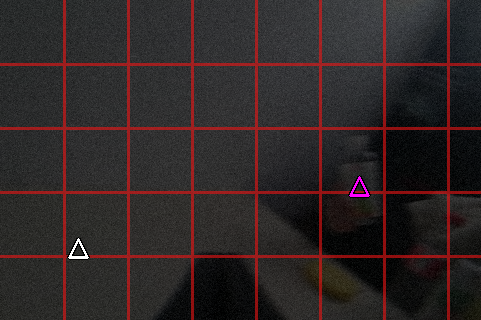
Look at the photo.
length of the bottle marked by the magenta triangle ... 168 mm
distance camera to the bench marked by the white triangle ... 608 mm
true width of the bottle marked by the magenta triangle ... 63 mm
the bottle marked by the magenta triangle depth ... 746 mm
